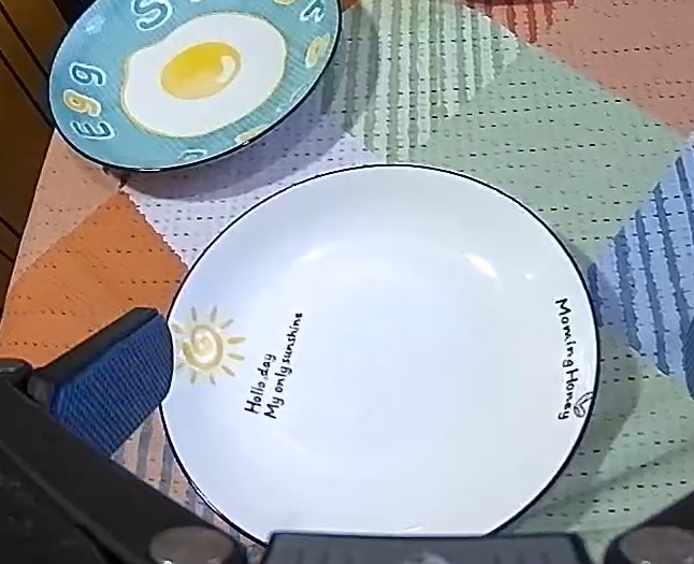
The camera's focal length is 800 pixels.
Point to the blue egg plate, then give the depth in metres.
(196, 55), 0.510 m
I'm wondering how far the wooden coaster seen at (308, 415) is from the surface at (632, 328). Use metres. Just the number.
not in view
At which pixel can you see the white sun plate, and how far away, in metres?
(379, 352), 0.388 m
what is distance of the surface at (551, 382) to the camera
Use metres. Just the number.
0.352
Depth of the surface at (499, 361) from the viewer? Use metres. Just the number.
0.372
